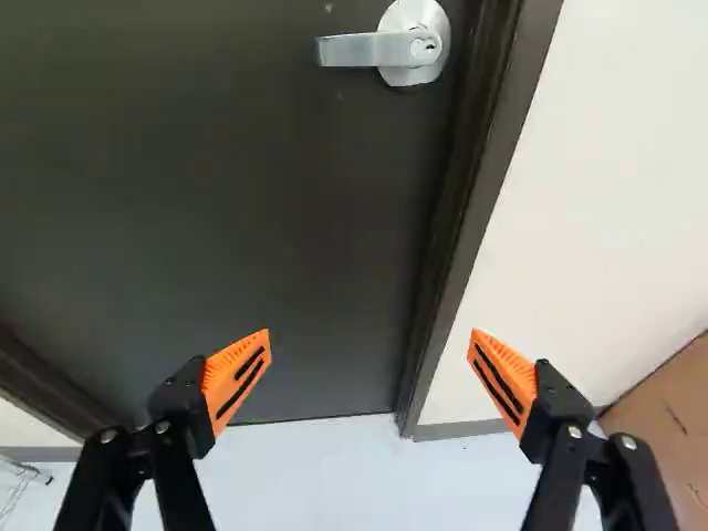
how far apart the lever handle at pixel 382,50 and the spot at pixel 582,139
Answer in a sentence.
It comes to 10.1 in.

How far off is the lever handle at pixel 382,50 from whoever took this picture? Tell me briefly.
Looks like 9.6 in.

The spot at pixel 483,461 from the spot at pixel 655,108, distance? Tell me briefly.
About 37.9 in.

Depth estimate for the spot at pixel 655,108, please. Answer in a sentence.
The spot at pixel 655,108 sits about 11.6 in away.

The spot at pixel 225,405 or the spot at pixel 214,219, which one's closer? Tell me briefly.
Closer: the spot at pixel 225,405

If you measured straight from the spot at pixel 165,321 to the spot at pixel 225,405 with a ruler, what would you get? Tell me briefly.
Approximately 21.3 in.

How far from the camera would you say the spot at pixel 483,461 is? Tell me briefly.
Close to 33.0 in.

